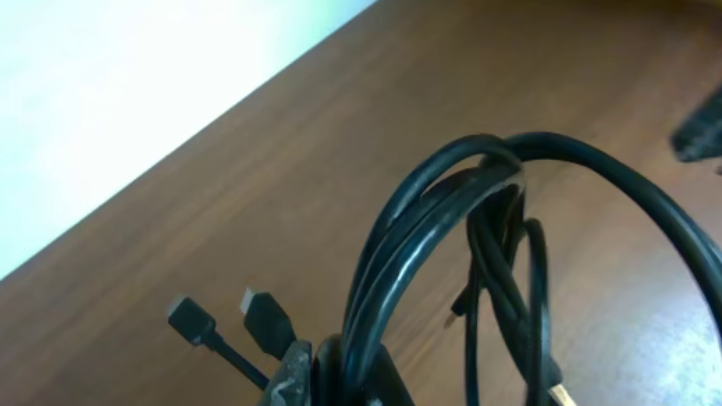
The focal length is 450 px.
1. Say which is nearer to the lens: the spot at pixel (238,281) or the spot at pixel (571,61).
The spot at pixel (238,281).
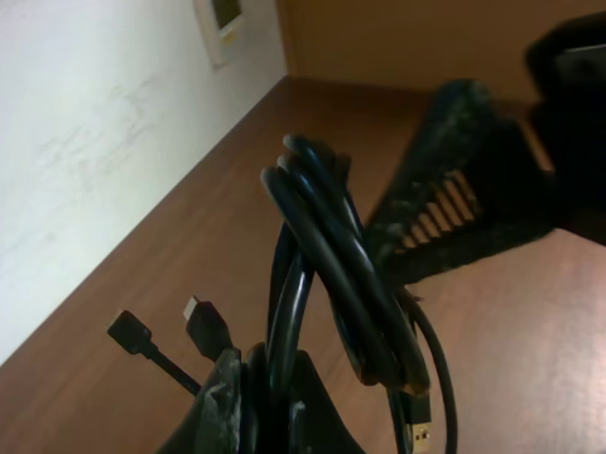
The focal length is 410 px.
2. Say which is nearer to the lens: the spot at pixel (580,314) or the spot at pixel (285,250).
The spot at pixel (285,250).
